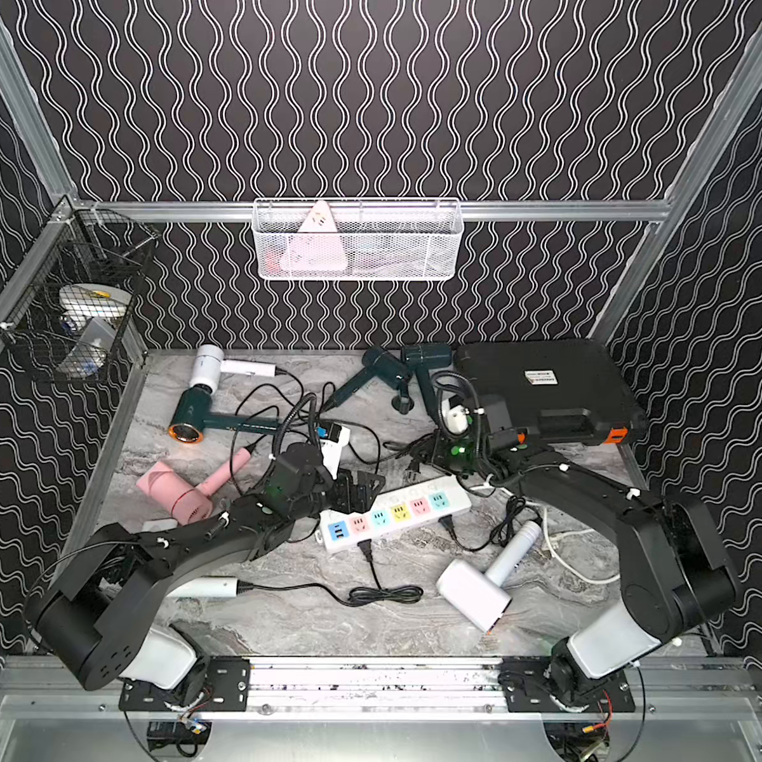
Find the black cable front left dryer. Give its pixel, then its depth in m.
(382, 592), 0.836 m
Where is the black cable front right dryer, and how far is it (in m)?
(504, 529), 0.923 m
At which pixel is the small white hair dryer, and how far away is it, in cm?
(208, 362), 113.8 cm
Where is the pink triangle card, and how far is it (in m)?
(317, 244), 0.933 m
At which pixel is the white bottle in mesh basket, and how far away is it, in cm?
(96, 341), 81.0 cm
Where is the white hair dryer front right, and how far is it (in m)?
(476, 594), 0.812 m
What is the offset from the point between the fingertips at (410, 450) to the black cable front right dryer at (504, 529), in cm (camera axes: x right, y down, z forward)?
18.4, 15.5, 0.5
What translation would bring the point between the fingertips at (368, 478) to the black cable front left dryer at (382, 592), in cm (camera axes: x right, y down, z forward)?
2.3, 19.8, -2.3
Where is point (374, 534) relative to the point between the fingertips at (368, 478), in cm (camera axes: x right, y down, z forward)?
1.4, 11.5, 4.5
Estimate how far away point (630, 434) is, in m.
1.018
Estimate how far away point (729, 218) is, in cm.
82.4
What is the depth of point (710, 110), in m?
0.822
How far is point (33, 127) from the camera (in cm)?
81.5
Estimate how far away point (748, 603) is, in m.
0.772
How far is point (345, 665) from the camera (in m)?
0.793
